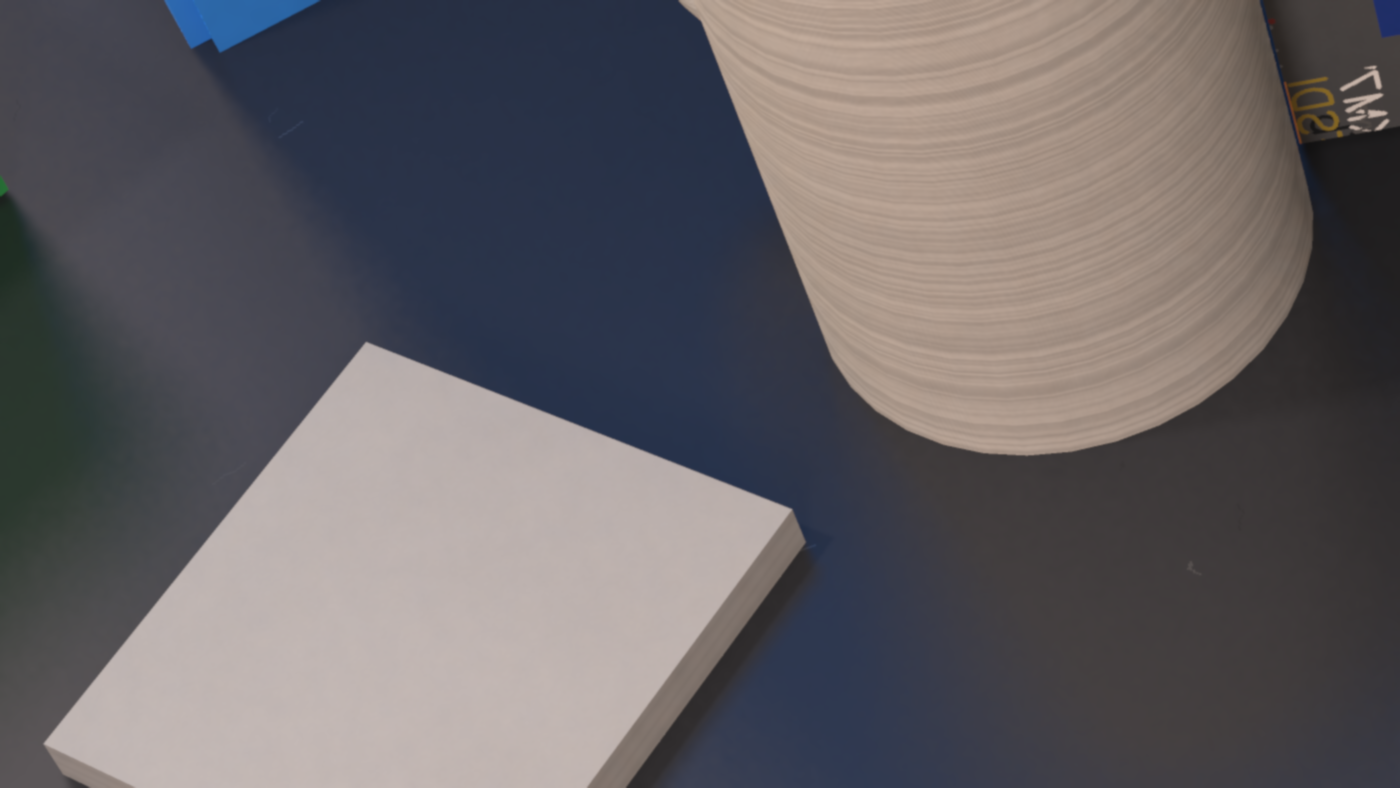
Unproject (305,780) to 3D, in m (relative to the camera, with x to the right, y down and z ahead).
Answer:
(-0.051, 0.050, 0.624)

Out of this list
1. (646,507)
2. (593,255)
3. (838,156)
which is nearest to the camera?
(838,156)

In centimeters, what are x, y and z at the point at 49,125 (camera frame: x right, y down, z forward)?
(-9.8, -4.0, 72.6)

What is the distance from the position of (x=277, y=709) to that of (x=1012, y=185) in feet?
0.400

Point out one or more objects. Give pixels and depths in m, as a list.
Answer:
- tile (433,606): 0.637 m

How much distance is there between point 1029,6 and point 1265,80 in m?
0.057

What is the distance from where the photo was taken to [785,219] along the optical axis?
626 millimetres

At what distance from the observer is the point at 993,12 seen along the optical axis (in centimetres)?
57.2

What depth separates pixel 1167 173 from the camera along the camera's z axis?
603mm

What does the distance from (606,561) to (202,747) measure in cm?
5.8

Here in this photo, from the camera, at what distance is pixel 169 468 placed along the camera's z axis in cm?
67.5

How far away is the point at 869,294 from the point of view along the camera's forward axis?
0.621 meters

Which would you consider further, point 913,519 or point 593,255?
point 593,255

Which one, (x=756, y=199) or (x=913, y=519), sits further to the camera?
(x=756, y=199)

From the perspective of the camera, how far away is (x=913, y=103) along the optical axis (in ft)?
1.915

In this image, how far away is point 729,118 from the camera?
0.689 m

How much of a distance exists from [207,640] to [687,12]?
0.125 m

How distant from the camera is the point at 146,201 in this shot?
71.0cm
